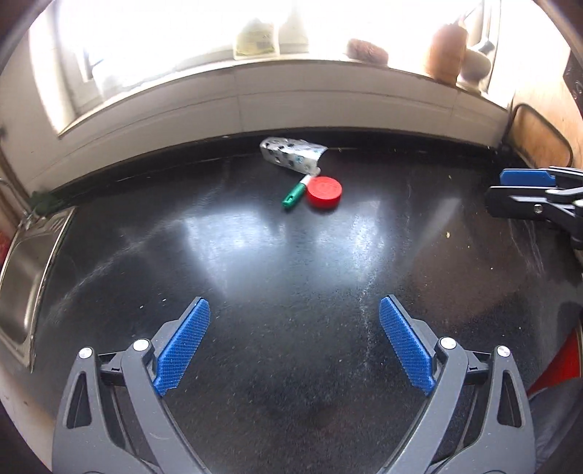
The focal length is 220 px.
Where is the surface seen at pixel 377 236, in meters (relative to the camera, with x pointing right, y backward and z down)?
(0.111, -0.278, 0.000)

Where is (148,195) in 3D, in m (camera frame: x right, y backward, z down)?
(-0.262, -0.344, -0.076)

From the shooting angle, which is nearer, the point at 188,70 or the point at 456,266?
the point at 456,266

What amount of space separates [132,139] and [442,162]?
65.6 cm

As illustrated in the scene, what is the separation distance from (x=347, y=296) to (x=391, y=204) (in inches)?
6.57

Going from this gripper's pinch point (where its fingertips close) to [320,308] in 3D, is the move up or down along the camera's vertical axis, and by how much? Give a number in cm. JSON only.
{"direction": "down", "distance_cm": 4.0}

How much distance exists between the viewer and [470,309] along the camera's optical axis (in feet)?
0.677

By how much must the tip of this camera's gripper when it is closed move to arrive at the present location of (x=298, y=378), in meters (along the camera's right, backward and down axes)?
(0.007, -0.051, 0.099)

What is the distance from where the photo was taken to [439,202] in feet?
1.039

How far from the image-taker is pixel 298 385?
0.177 m

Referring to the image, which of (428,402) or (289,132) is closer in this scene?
(428,402)

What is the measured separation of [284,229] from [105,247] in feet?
0.988

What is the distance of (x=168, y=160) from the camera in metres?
0.378

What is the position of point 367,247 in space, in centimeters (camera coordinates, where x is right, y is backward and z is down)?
(9.4, -26.9, 1.2)

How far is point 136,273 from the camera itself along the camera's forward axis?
9.81 inches

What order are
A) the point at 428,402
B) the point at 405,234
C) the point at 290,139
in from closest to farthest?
the point at 428,402 → the point at 405,234 → the point at 290,139

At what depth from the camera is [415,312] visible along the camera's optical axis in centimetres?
21.5

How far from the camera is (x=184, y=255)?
0.872 ft

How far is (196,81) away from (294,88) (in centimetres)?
16.7

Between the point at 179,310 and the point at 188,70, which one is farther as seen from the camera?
the point at 188,70

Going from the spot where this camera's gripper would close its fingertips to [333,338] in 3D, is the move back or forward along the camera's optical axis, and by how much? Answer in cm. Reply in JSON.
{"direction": "forward", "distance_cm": 7.4}

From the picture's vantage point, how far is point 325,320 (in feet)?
0.710

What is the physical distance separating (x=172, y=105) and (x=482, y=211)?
0.597m

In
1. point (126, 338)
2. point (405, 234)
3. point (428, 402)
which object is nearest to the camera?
point (428, 402)

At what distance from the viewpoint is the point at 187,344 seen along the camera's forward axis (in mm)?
84

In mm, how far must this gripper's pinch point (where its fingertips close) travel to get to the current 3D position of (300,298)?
106

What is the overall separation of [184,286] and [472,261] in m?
0.391
